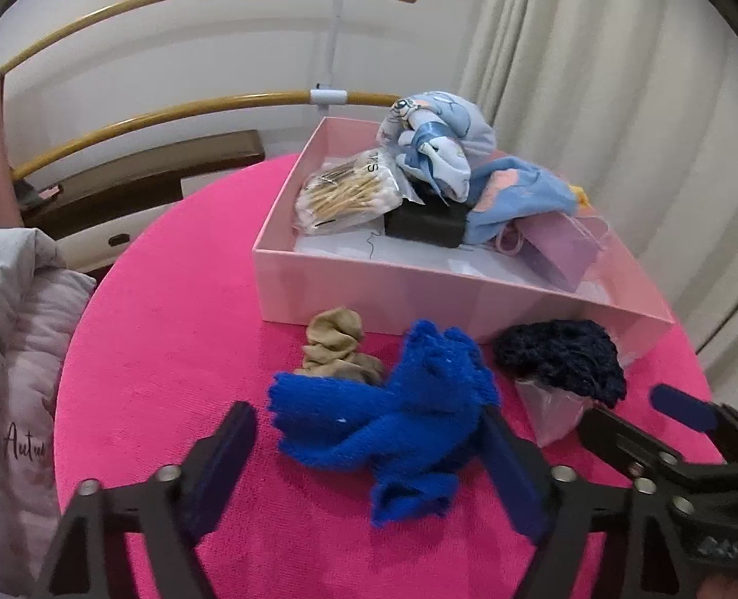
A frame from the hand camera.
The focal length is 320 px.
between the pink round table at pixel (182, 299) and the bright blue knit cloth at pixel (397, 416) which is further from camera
pink round table
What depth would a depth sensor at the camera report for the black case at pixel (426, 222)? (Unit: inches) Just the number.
8.2
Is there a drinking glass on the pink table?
No, there is no drinking glass on the table.
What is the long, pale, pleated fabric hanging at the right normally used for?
Covering a window
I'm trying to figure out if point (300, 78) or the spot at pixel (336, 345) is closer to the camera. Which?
spot at pixel (336, 345)
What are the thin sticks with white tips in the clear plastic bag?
Cotton swabs
